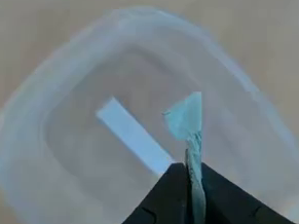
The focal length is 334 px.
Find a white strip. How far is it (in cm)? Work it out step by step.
Position in the image: (131, 133)
Endpoints: (125, 146), (144, 127)
Size in the image = √((144 - 125)² + (146 - 127)²) = 27 px
True size ≈ 1.2 cm
Distance = focal length × true size / size in the image = 334 × 1.2 / 27 = 14.8 cm
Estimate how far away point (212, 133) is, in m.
0.170
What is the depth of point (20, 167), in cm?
14.7
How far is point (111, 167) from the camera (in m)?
0.157
